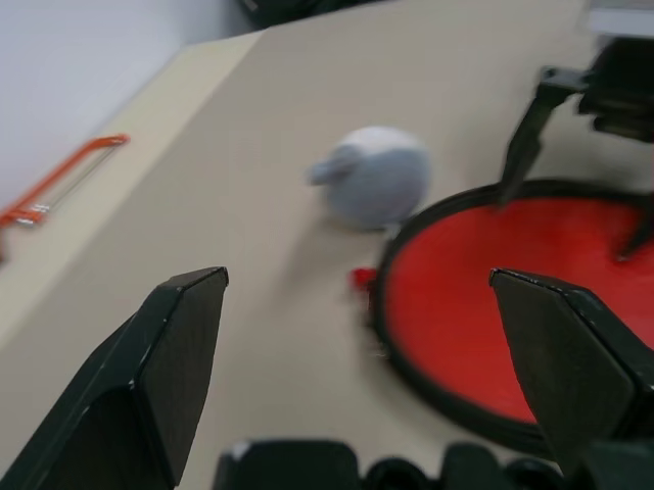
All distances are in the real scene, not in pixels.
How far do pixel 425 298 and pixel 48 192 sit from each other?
508mm

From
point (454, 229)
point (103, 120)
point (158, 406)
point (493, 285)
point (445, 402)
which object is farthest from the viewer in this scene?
point (103, 120)

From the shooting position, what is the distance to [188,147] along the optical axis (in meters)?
0.476

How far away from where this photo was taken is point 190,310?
0.254 ft

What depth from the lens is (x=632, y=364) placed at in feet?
0.199

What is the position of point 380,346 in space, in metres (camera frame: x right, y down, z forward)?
(0.030, 0.057, 0.227)

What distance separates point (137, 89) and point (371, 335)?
0.644 meters

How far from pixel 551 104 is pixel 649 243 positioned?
9.3 centimetres

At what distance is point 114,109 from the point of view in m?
0.638

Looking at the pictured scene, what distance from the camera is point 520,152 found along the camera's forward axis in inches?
9.26

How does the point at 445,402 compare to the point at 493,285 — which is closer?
the point at 493,285

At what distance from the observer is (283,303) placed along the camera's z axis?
0.273m

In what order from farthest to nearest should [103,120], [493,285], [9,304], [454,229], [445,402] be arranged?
[103,120] > [9,304] > [454,229] > [445,402] > [493,285]

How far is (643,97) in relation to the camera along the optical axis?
0.610ft

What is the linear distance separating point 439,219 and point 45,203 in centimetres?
48.3

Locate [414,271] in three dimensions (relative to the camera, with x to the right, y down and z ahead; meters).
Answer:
(0.054, 0.015, 0.250)

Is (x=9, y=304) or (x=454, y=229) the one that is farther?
(x=9, y=304)

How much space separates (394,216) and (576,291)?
0.669ft

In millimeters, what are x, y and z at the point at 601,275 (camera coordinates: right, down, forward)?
(148, 15, 216)

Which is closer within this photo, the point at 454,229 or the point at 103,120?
the point at 454,229

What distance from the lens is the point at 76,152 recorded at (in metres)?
0.566

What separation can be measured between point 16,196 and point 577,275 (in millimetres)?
625

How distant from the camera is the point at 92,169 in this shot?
1.692 ft
